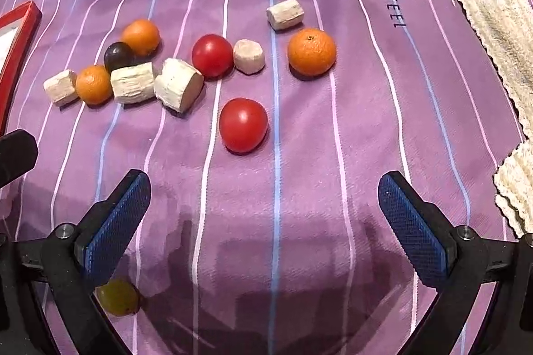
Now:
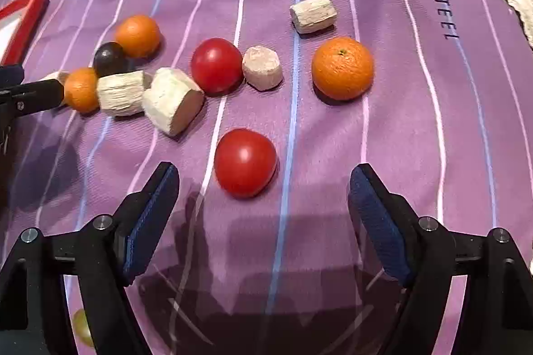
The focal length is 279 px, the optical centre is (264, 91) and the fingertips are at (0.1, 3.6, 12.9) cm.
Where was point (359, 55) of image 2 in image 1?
[323, 39]
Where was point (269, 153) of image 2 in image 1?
[262, 116]
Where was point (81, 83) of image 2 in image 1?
[94, 77]
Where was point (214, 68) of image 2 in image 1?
[211, 56]
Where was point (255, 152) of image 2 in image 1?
[251, 114]
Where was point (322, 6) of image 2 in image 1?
[292, 7]
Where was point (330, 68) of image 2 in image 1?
[302, 50]
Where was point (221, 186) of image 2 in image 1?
[225, 145]
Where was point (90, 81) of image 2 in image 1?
[101, 74]
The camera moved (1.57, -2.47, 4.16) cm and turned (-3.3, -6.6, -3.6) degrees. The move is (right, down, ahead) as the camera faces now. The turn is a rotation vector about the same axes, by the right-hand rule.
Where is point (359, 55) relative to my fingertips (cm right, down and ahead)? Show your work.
Match in image 1: (323, 39)
Lens distortion: small
Without the rotation = (323, 39) rotated by (3.3, 6.6, 3.6) degrees = (362, 25)
Shift in y = 25 − 55 = -30 px
Pixels from centre = 25 − 91 = -66 px
Depth = (focal length × move down − pixels from centre × move ahead) / shift = (279 × (-2.47) − (-66) × 4.16) / (-30) = (-689.13 − (-274.56)) / (-30) = -414.57 / (-30) = 13.8 cm
Right of the camera ≈ 4.9 cm
Down from the camera ≈ -1.8 cm
From the fingertips = (right, down, depth) − fingertips = (4.9, -1.8, 13.8) − (0.1, 3.6, 12.9) = (4.8, -5.4, 0.9) cm
Is that point where the fingertips would close? no
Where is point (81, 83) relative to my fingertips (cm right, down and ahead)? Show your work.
Match in image 1: (94, 77)
Lens distortion: too large to triangulate
Depth by eye ≈ 16.3 cm
Right of the camera ≈ -12.7 cm
Down from the camera ≈ -0.5 cm
From the fingertips = (right, down, depth) − fingertips = (-12.7, -0.5, 16.3) − (0.1, 3.6, 12.9) = (-12.8, -4.1, 3.4) cm
Is that point where the fingertips would close? no
